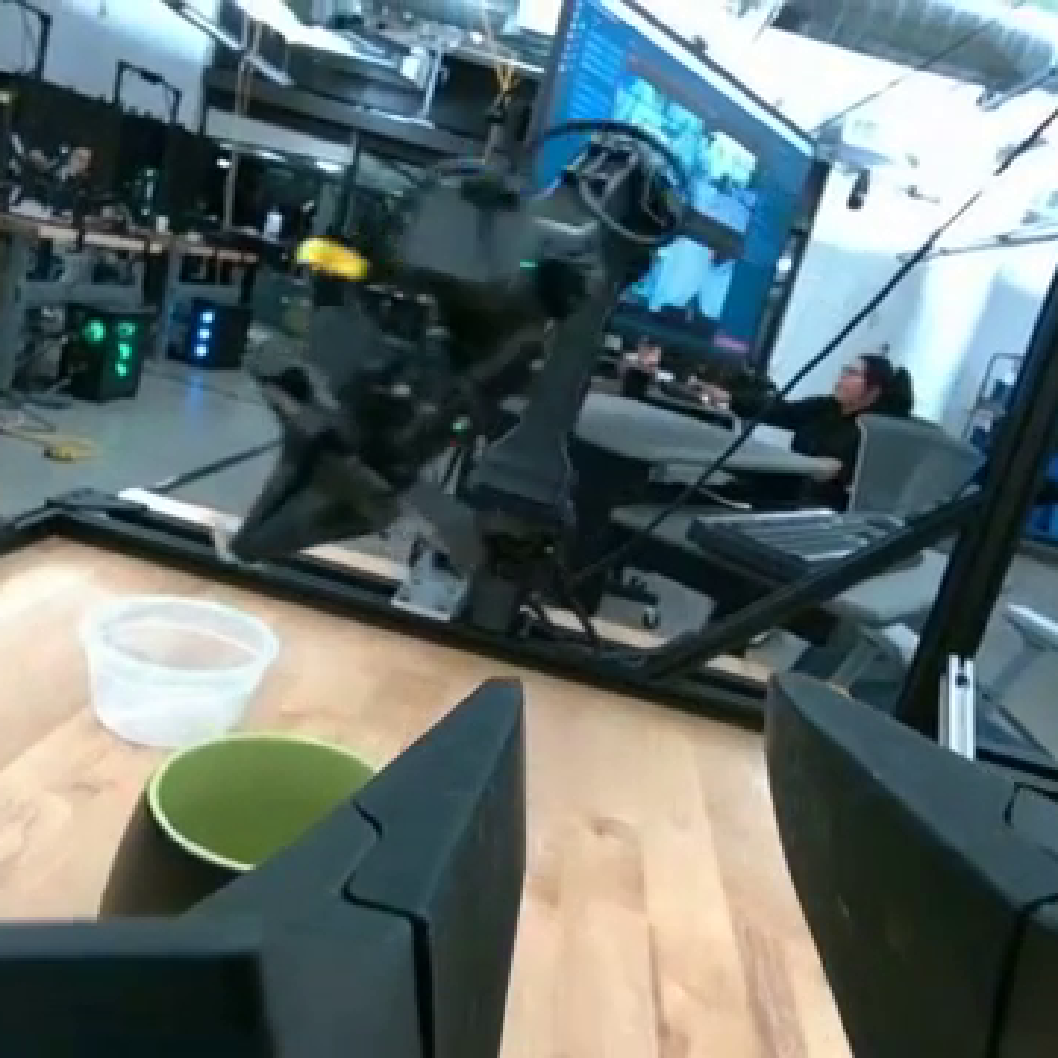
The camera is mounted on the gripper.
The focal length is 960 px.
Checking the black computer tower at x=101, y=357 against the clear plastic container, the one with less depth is the clear plastic container.
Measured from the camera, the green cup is 33.7 cm away.
